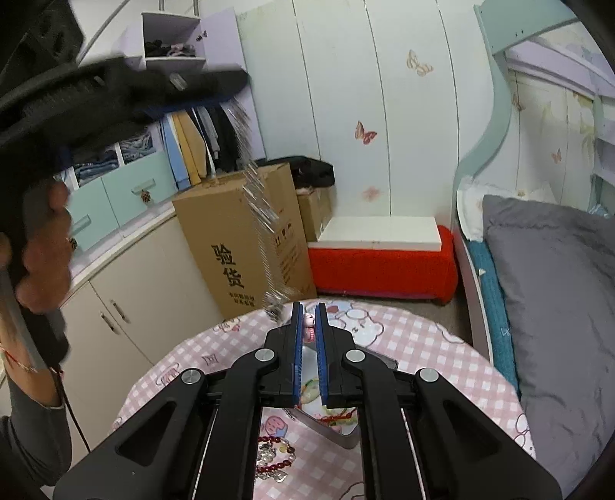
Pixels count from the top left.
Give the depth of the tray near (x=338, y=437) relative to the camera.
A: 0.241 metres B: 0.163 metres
B: 0.163 metres
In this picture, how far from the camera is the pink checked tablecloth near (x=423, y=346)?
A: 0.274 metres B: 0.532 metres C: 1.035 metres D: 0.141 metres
A: 0.274 metres
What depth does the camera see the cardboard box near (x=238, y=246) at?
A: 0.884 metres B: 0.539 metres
A: 0.884 metres
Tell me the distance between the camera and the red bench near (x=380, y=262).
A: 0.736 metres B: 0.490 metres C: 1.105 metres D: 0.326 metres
C: 1.105 metres
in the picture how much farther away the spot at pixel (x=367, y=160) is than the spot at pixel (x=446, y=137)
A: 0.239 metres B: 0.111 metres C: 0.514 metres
A: 0.239 metres
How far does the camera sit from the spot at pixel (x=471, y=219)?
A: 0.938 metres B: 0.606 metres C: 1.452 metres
A: 0.938 metres
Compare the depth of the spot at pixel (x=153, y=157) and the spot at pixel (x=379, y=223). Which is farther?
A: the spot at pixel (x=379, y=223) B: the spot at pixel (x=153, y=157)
A: the spot at pixel (x=379, y=223)
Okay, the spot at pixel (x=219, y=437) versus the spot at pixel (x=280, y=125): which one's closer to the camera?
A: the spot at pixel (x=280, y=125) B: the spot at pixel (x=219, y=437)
B: the spot at pixel (x=219, y=437)
